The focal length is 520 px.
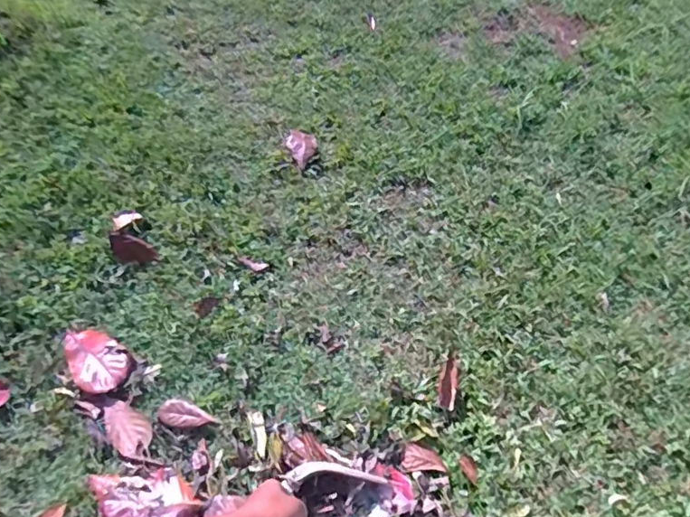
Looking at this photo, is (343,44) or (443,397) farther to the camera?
(343,44)

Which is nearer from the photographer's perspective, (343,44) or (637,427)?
(637,427)

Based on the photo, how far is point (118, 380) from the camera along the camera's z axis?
1.229 metres

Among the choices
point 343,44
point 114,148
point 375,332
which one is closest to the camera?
point 375,332

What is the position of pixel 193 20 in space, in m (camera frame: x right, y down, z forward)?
(-0.645, -1.011, 2.180)

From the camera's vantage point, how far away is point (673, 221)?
1.508 meters

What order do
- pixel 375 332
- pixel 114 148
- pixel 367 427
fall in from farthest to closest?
pixel 114 148 → pixel 375 332 → pixel 367 427

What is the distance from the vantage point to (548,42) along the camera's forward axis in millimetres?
2032

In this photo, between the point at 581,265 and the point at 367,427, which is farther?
the point at 581,265

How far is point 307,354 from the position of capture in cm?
130.3

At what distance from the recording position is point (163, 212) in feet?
5.011

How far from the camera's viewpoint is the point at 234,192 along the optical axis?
1.606 m

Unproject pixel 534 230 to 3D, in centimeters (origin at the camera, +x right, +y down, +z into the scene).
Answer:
(55.7, -8.1, 152.5)

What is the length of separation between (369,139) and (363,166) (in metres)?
0.128

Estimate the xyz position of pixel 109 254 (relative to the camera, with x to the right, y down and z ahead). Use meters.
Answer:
(-0.652, -0.012, 1.429)

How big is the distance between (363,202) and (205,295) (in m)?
0.558

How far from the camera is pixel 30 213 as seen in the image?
1.450 meters

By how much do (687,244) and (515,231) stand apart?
46.9 cm

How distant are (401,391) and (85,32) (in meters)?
1.841

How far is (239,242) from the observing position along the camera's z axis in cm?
148.8

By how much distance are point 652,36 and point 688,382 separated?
137.5 centimetres

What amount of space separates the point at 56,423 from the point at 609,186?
1643 mm

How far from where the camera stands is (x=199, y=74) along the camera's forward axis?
200.7 centimetres
